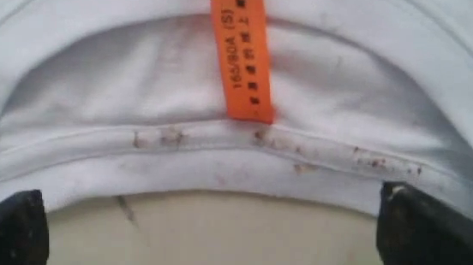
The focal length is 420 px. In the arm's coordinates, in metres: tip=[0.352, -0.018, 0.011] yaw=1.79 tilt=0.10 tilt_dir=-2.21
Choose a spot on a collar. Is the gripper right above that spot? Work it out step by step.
Collar: at (190, 150)
Where the gripper would land: (215, 177)
Offset right in the picture ≈ -0.008 m
Offset up in the picture ≈ 0.010 m
Picture right, in the arm's axes = (cos(yaw), sin(yaw)) = (cos(1.79), sin(1.79)) = (-0.217, 0.976)
Picture up, in the arm's axes = (-sin(yaw), cos(yaw)) = (-0.976, -0.217)
Move = offset right · picture right + offset up · picture up = -0.008 · (-0.217, 0.976) + 0.010 · (-0.976, -0.217) = (-0.008, -0.010) m
New position = tip + move = (0.352, -0.018) + (-0.008, -0.010) = (0.344, -0.028) m
Length of the move = √((-0.008)² + (-0.010)²) = 0.013 m
Lined up (within 0.02 m)? 0.013 < 0.02, so yes
